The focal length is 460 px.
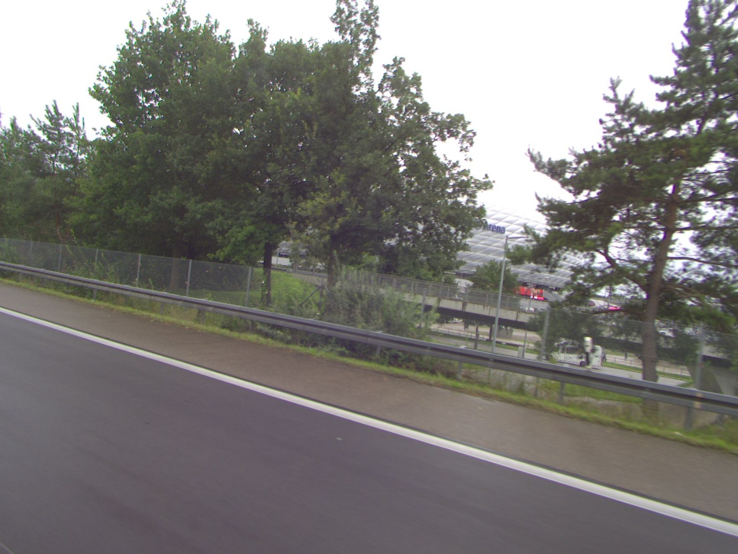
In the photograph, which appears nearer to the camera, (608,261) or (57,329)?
(57,329)

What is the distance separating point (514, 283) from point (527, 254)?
194 ft

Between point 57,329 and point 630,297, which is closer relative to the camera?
point 57,329

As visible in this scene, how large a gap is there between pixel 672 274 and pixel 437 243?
21.1ft

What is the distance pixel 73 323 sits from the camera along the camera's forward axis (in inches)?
403

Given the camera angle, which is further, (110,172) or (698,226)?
(110,172)

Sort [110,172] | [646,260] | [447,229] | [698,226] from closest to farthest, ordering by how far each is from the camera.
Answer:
1. [698,226]
2. [646,260]
3. [447,229]
4. [110,172]

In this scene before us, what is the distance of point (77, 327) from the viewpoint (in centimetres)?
983

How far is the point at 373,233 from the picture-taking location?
14792 millimetres

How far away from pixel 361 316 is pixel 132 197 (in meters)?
15.2

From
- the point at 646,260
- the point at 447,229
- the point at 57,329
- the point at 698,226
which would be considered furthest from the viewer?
the point at 447,229

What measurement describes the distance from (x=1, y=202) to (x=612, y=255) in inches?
1363

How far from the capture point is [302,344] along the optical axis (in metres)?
11.6

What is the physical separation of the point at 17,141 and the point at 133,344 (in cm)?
3092

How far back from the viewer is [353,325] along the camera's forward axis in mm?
11637

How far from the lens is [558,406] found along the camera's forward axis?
8420mm

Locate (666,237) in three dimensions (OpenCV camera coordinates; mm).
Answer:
(7535, -970, 11966)

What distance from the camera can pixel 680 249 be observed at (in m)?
12.7

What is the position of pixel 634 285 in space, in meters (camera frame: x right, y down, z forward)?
(8.06, 0.24, 14.25)

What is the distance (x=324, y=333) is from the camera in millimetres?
11102

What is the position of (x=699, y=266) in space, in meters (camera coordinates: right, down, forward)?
(8.69, -0.26, 12.45)

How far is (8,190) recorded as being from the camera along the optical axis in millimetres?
25212

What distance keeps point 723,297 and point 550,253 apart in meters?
4.20
